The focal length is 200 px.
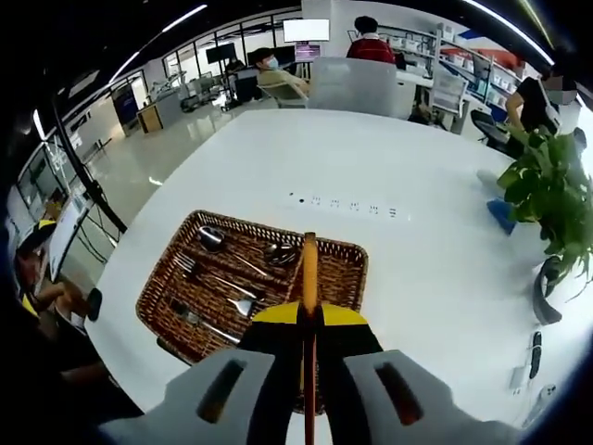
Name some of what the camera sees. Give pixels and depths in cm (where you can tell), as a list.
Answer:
- spoon (212, 238): 33.5 cm
- fork (190, 267): 32.0 cm
- plant (548, 199)
- thin orange-brown stick (309, 278): 12.1 cm

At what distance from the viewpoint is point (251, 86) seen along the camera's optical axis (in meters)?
3.515

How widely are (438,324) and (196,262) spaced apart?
1.483 ft

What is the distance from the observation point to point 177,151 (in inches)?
99.51

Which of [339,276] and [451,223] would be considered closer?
[339,276]

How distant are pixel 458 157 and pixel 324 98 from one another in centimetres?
71.4

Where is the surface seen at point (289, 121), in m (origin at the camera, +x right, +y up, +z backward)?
(-0.073, 0.392, -0.735)

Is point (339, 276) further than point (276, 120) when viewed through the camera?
No

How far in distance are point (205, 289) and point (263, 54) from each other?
78.42 inches

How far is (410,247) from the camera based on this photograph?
13.31 inches

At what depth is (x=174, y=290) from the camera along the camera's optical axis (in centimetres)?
29.1

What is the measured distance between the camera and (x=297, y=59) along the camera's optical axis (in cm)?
227.2

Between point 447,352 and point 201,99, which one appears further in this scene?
point 201,99

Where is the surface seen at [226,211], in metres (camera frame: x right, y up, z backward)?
(-0.186, 0.013, -0.425)

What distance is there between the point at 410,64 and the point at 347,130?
14.988 feet

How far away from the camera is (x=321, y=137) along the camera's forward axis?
0.623 m

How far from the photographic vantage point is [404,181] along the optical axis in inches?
18.20

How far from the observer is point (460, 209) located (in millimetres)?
390
